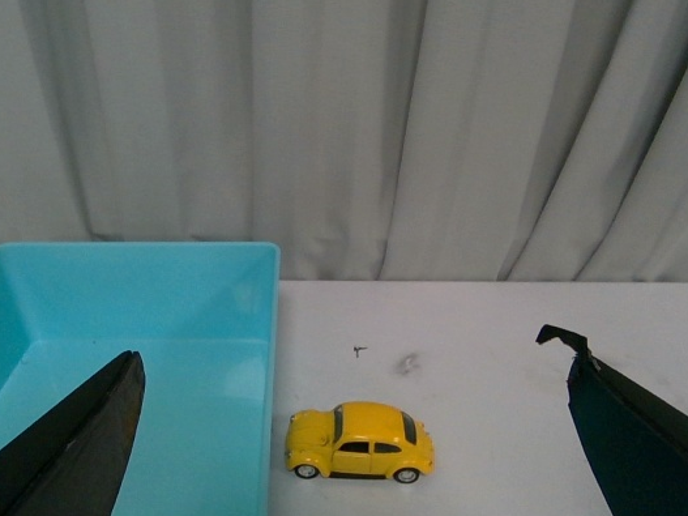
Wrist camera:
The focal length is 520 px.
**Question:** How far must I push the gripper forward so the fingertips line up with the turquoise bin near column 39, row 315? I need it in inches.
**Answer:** approx. 11.8 inches

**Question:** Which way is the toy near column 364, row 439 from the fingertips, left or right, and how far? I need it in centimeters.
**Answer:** right by 3.6 centimeters

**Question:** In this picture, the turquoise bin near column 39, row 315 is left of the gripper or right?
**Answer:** left

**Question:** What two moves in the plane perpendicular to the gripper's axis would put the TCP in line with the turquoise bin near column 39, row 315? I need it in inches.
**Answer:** left by 9.6 inches / down by 8.8 inches

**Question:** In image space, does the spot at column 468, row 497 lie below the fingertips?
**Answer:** yes

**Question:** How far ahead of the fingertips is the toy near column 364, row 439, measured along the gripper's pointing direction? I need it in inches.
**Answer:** approx. 6.3 inches

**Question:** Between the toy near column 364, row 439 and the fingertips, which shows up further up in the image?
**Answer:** the fingertips

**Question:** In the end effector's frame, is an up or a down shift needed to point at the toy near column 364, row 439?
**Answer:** down

